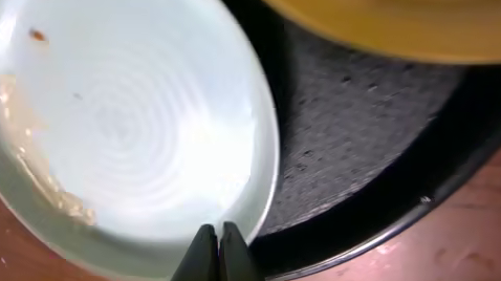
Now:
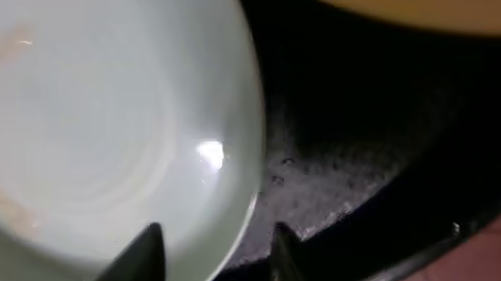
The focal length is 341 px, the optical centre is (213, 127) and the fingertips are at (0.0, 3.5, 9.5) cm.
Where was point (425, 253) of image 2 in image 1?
[408, 217]
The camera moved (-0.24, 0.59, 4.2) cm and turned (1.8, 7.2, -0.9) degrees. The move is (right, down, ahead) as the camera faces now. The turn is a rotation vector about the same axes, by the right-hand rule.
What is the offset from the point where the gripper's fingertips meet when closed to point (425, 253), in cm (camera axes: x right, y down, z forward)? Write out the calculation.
Match in image 1: (408, 217)
Lens distortion: small
Corrected for the turn = (408, 217) rotated by (-1.8, -7.2, 0.9) degrees = (355, 225)
Parallax in x = 355 − 425 = -70 px
Pixels from centre = 355 − 213 = 142 px
Depth = (focal length × move right − pixels from centre × move ahead) ÷ parallax = (341 × (-0.24) − 142 × 4.2) ÷ (-70) = (-81.84 − 596.4) ÷ (-70) = -678.24 ÷ (-70) = 9.7 cm
Right of the camera = (x − centre x) × depth ÷ focal length = (425 − 213) × 9.7 ÷ 341 = 6.0 cm
Down from the camera = (y − centre y) × depth ÷ focal length = (253 − 127) × 9.7 ÷ 341 = 3.6 cm
From the fingertips = (right, down, depth) − fingertips = (6.0, 3.6, 9.7) − (0.0, 3.5, 9.5) = (6.0, 0.1, 0.2) cm
Between the fingers? no
